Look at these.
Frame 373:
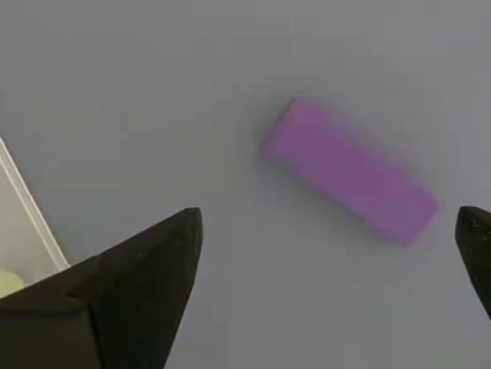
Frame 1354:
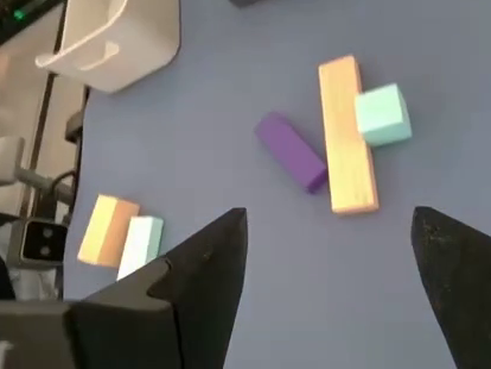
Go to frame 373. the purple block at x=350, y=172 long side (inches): 3
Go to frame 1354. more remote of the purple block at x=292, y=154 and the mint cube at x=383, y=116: purple block
